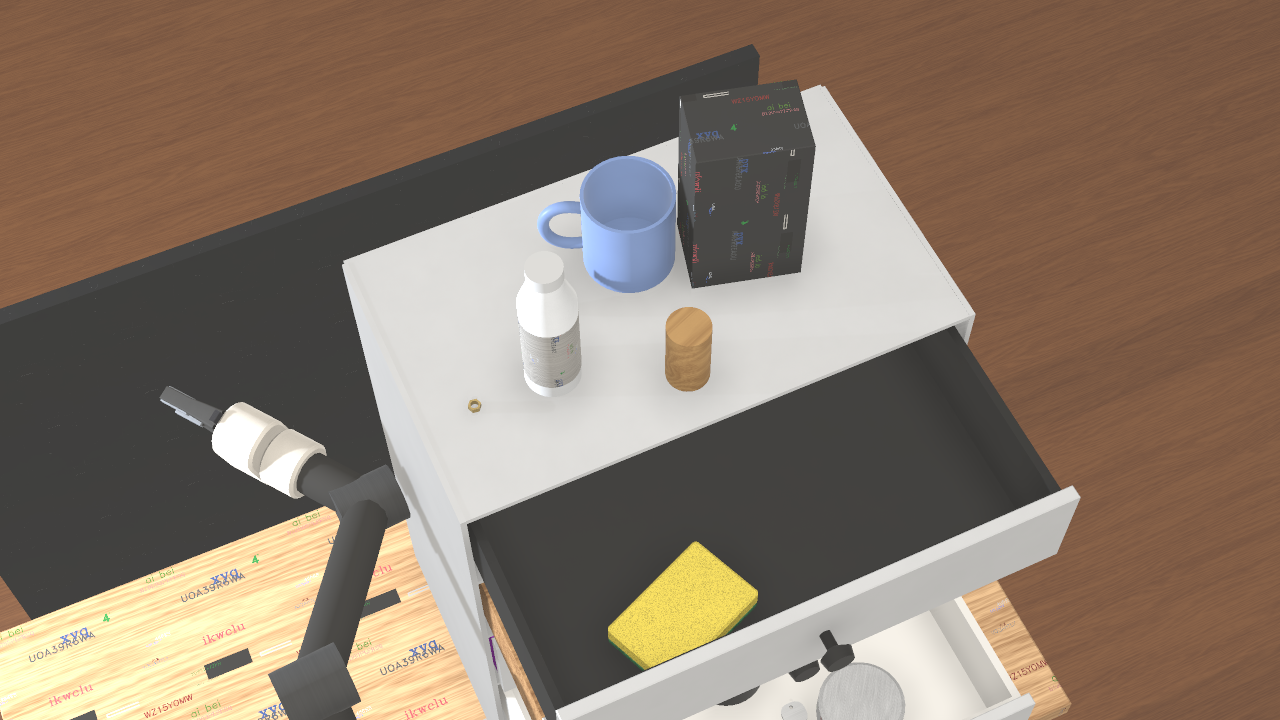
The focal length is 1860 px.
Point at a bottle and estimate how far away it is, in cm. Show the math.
Location: (549, 327)
Edges: (519, 326), (578, 321)
Size in the image = sqrt((578 - 519)**2 + (326 - 321)**2) = 59 px
Physical size ~ 4.5 cm
Distance from the camera = focal length * physical size / size in the image = 1860 * 4.5 / 59 = 141.9 cm
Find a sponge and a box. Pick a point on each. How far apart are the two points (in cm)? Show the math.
Sponge: pixel (683, 609), depth ~ 151.3 cm
Box: pixel (743, 182), depth ~ 145.7 cm
Gap across the image ~ 34.4 cm
Depth gap = 151.3 - 145.7 = 5.6 cm
Total distance = sqrt(gap across the image**2 + depth gap**2) = sqrt(34.4**2 + 5.6**2) = 34.9 cm
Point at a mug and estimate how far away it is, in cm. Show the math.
Location: (626, 207)
Edges: (582, 182), (670, 270)
Size in the image = sqrt((670 - 582)**2 + (270 - 182)**2) = 124 px
Physical size ~ 10.5 cm
Distance from the camera = focal length * physical size / size in the image = 1860 * 10.5 / 124 = 157.5 cm
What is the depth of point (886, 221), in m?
1.61
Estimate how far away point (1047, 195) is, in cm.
348.3
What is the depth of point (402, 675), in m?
2.00
